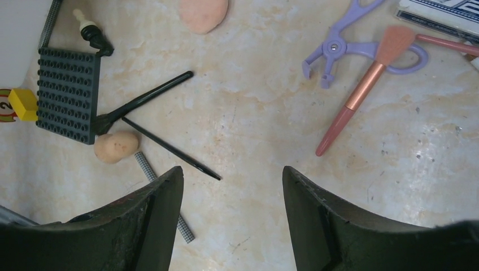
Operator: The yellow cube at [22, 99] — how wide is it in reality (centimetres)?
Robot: 3.9
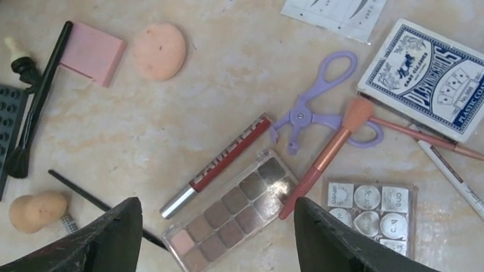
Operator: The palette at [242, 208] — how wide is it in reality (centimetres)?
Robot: 4.9
